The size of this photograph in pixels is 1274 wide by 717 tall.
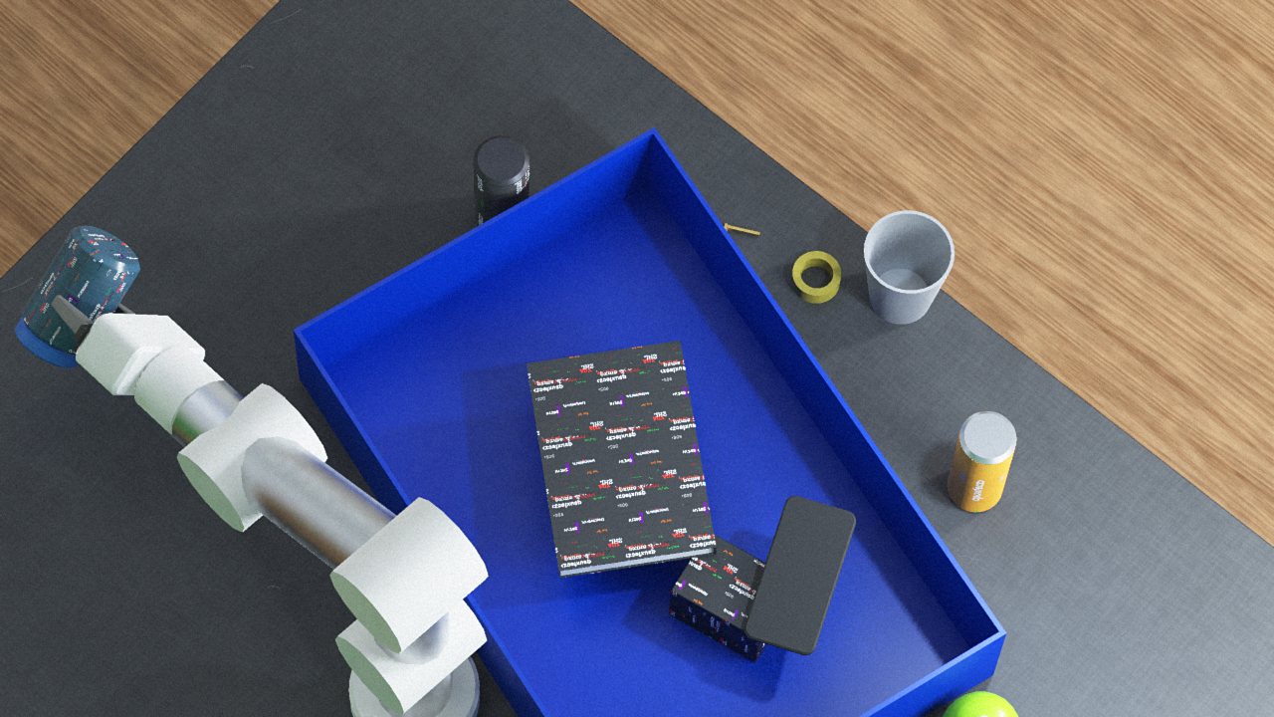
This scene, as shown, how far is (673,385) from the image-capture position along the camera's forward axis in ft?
13.438

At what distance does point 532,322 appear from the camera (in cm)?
420.1

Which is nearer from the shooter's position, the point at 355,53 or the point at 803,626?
the point at 803,626

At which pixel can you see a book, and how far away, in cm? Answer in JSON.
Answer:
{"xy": [620, 459], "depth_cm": 406.5}

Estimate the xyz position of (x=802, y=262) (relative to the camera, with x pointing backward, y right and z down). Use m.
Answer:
(-4.215, 0.161, -0.093)

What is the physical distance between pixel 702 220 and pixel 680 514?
0.301m

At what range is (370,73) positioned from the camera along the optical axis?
4.303 meters

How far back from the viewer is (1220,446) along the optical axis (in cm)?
508.7

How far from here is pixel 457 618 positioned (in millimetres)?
3868

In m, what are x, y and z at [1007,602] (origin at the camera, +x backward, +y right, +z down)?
(-4.105, 0.350, 0.231)

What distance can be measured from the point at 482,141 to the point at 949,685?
0.727 metres

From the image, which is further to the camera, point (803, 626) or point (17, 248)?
point (17, 248)

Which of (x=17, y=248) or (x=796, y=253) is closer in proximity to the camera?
(x=796, y=253)

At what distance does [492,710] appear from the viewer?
4051mm

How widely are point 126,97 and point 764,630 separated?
153.2cm

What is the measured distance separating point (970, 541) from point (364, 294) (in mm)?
620

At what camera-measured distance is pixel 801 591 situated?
401.0 cm

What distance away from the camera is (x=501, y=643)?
3950mm
